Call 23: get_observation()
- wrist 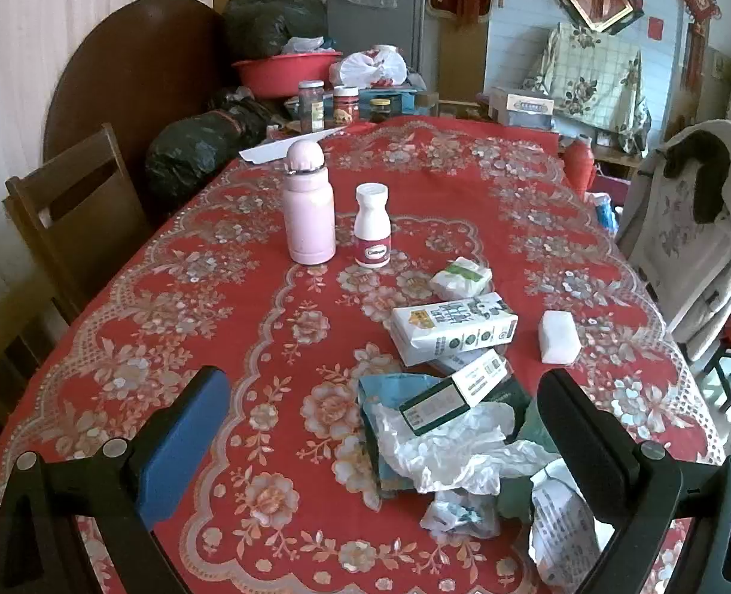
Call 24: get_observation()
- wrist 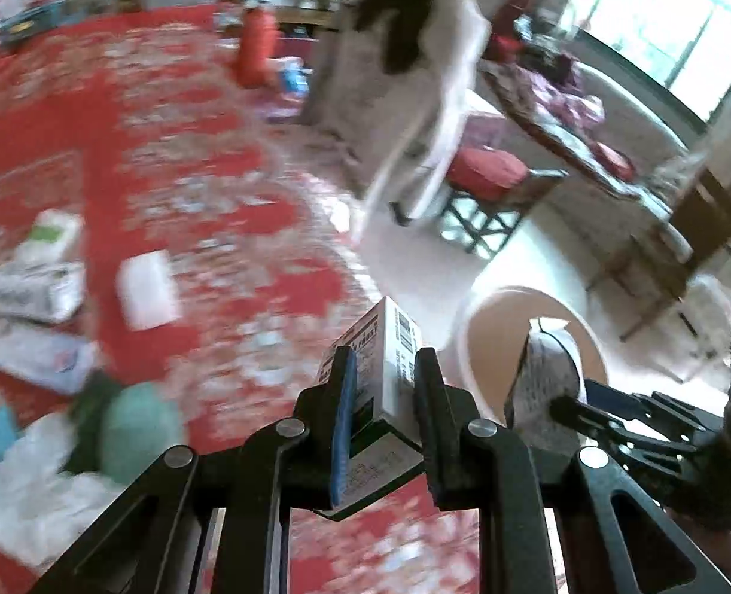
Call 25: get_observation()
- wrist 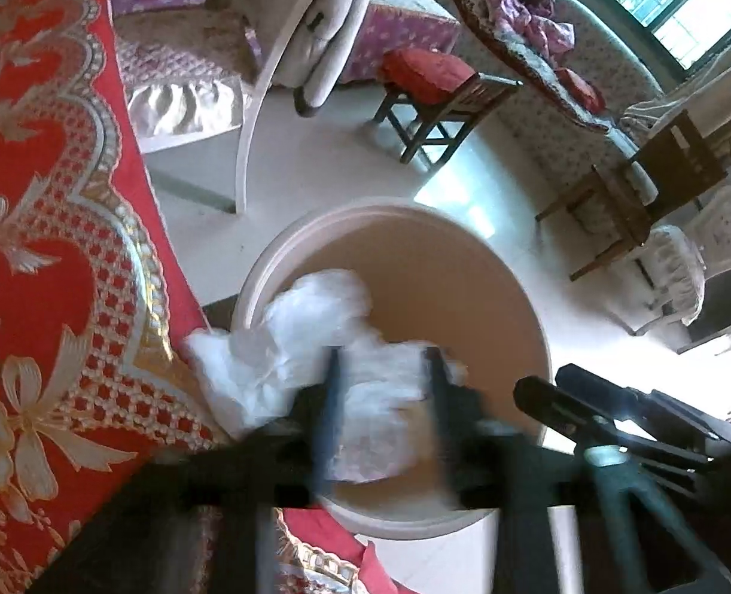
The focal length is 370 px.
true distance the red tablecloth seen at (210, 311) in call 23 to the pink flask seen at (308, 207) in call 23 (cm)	18
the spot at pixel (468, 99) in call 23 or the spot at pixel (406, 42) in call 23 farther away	spot at pixel (468, 99) in call 23
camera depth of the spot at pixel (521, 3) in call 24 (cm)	216
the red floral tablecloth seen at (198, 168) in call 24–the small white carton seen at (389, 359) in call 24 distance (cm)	39
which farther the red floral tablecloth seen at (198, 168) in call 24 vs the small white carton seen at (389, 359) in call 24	red floral tablecloth
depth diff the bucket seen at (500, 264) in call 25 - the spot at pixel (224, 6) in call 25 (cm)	-37
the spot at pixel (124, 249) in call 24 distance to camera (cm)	30
